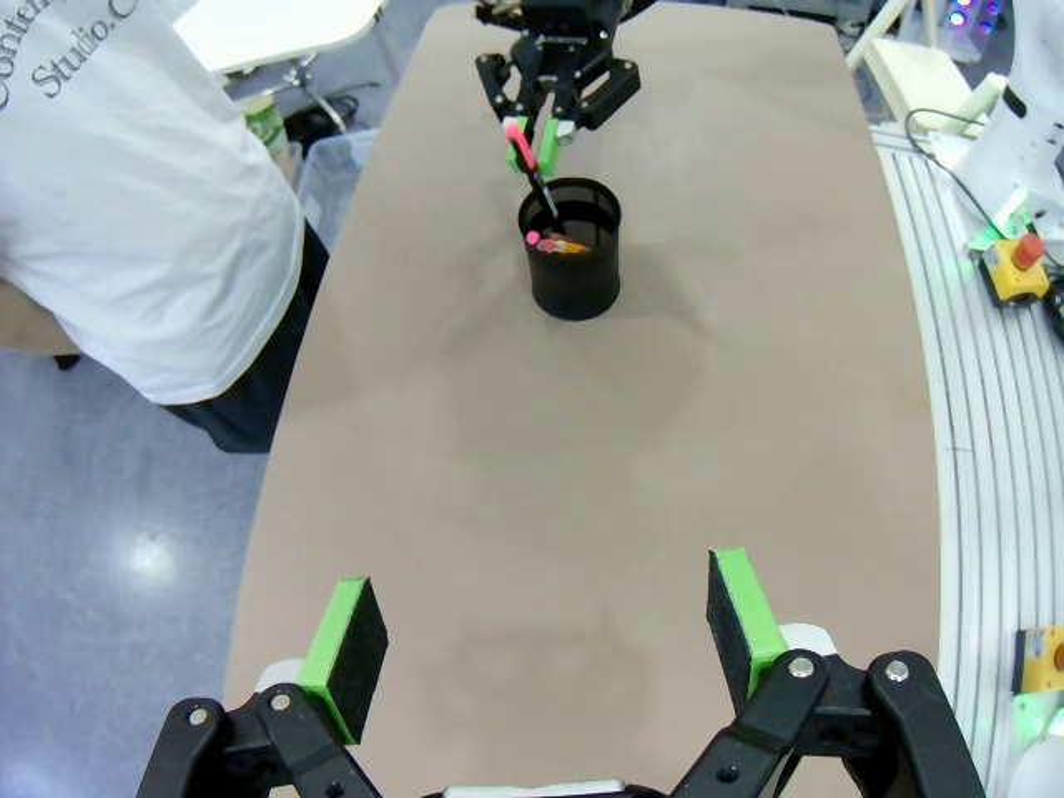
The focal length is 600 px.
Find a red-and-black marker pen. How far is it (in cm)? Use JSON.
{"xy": [526, 162], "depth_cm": 40.0}
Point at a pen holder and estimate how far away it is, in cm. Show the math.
Location: (574, 286)
Edges: (570, 178), (570, 320)
Apparent size = 320 - 178 = 142 px
Real size ≈ 12.4 cm
Depth = focal length * real size / apparent size = 600 * 12.4 / 142 = 52.4 cm
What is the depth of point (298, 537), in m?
0.49
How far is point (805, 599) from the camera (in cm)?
42.9
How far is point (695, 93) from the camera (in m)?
0.64
